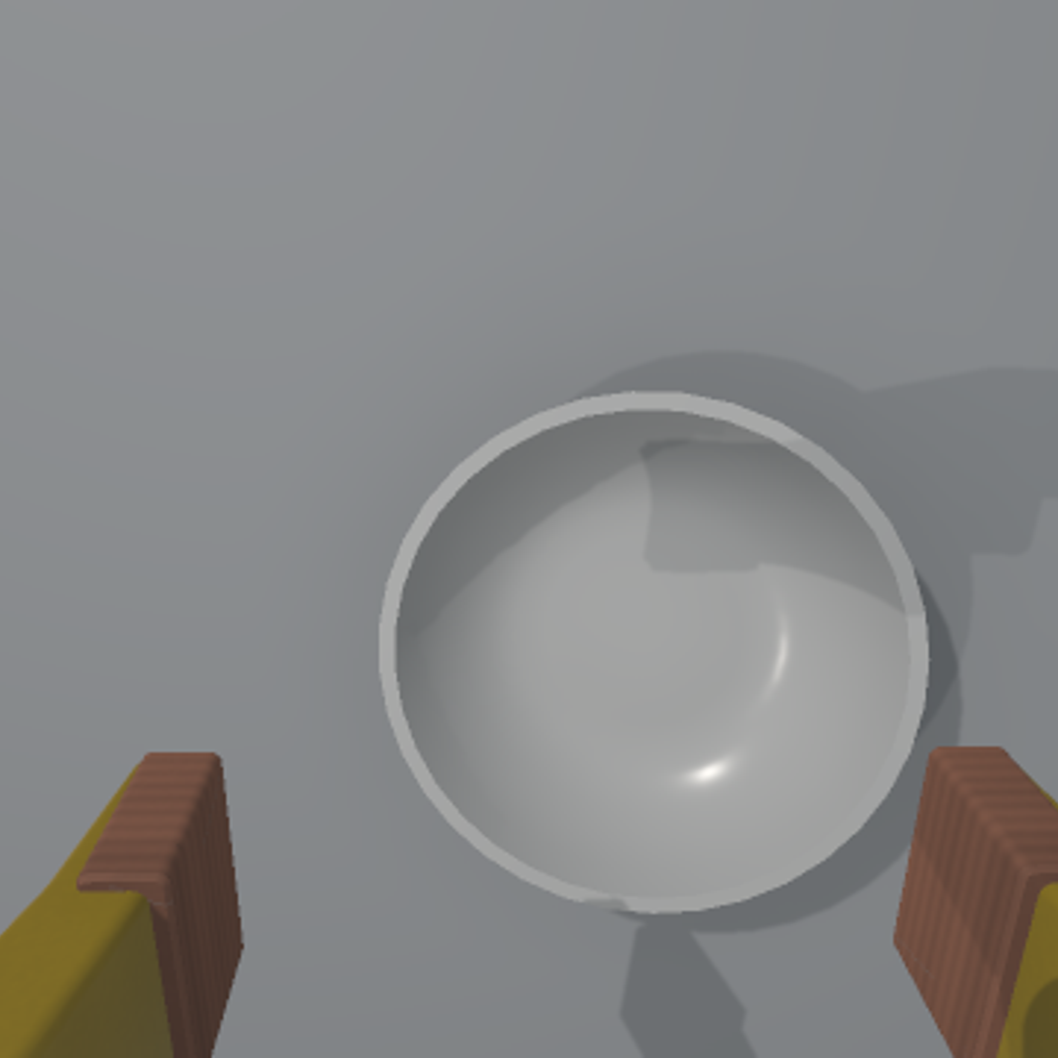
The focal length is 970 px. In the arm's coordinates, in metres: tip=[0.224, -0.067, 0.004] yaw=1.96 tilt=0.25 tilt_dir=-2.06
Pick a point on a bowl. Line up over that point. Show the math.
Bowl: pixel (653, 650)
Spot straight below the gripper: (601, 619)
Offset right in the image ≈ 0.009 m
Offset up in the image ≈ -0.006 m
Image right, in the arm's axes = (cos(yaw), sin(yaw)) = (cos(1.96), sin(1.96)) = (-0.379, 0.925)
Image up, in the arm's axes = (-sin(yaw), cos(yaw)) = (-0.925, -0.379)
Move = offset right × image right + offset up × image up = 0.009 × (-0.379, 0.925) + (-0.006) × (-0.925, -0.379) = (0.002, 0.011) m
Goal = tip + move = (0.224, -0.067) + (0.002, 0.011) = (0.226, -0.056) m
Length of the move = √(0.002² + 0.011²) = 0.011 m
Already lined up (within 0.02 m)? 0.011 < 0.02, so yes
